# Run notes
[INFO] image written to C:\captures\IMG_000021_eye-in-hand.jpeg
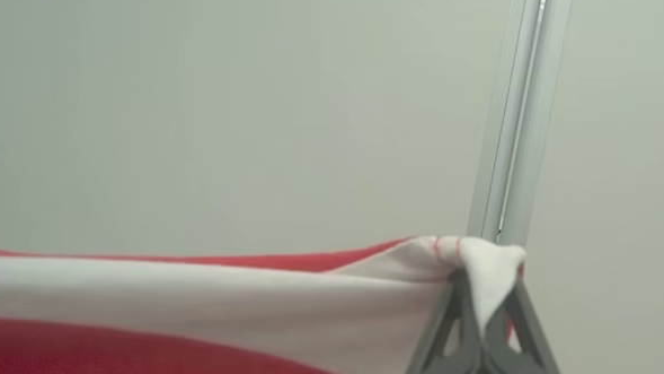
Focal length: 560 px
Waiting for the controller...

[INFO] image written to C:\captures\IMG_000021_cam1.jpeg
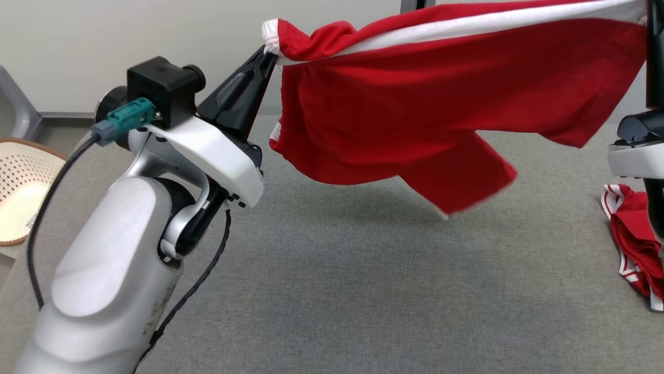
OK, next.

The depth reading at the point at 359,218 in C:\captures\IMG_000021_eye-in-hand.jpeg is 70 cm.
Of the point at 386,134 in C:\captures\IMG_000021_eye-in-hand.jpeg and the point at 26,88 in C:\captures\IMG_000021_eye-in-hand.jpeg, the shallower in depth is the point at 386,134 in C:\captures\IMG_000021_eye-in-hand.jpeg.
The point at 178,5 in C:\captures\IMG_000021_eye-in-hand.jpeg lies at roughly 89 cm from the camera.
